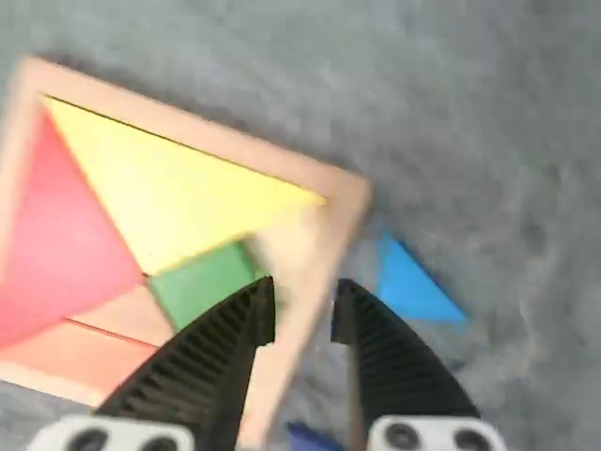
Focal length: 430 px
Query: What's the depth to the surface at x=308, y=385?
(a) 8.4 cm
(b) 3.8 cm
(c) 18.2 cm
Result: c
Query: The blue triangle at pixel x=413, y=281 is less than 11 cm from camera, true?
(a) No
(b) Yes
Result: a
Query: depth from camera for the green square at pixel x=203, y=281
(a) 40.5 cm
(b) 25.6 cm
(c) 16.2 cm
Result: c
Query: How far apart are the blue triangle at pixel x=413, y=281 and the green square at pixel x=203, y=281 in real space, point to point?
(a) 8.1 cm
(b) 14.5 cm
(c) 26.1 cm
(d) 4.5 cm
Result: a
